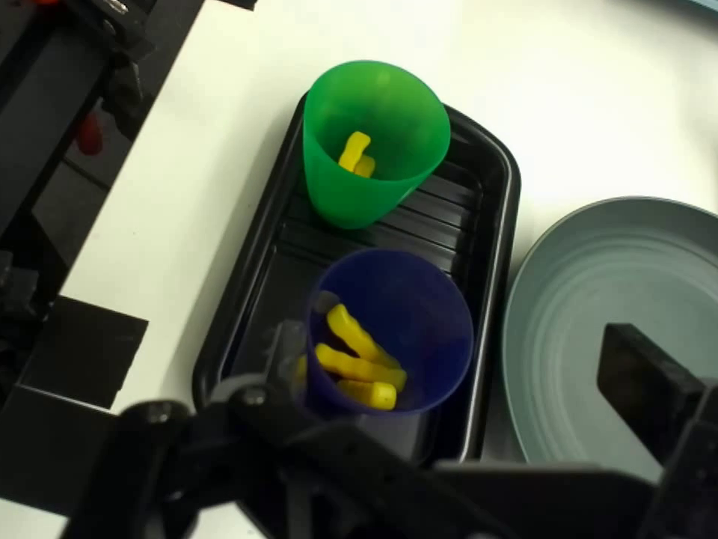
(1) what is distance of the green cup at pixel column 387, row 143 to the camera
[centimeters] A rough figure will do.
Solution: 34 centimeters.
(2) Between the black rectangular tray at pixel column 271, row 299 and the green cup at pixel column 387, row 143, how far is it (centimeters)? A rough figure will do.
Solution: 12 centimeters.
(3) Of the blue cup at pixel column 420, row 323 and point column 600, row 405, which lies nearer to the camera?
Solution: The blue cup at pixel column 420, row 323.
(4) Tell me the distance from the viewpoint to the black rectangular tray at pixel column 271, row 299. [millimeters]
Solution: 316 millimeters.
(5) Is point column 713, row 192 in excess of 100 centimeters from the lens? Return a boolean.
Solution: False
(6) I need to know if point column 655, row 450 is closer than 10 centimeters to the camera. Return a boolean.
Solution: False
